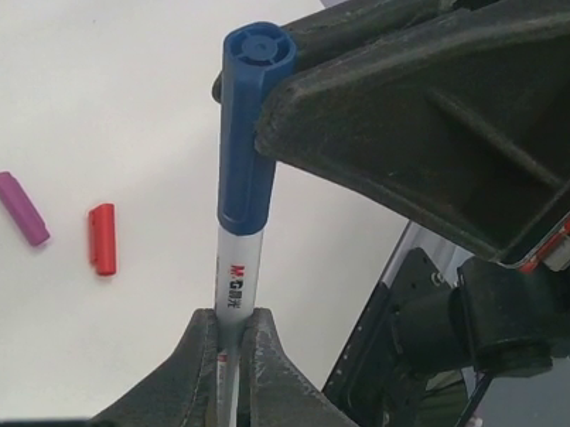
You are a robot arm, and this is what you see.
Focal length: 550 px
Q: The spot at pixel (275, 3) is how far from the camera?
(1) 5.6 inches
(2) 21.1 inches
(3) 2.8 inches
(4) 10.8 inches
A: 2
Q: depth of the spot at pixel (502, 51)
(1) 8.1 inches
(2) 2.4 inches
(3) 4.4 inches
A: 3
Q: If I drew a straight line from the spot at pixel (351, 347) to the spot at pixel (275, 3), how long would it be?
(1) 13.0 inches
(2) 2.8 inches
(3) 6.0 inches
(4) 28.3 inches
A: 1
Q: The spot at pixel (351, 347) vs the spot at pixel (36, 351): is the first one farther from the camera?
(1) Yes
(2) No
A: 1
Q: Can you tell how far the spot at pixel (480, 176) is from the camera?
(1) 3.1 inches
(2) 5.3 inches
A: 2
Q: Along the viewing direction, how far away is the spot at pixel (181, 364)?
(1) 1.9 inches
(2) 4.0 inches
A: 2
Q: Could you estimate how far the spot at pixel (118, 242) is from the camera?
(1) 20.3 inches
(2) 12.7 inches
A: 2
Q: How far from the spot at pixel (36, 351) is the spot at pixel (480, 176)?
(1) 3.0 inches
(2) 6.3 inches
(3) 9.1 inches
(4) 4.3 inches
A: 3
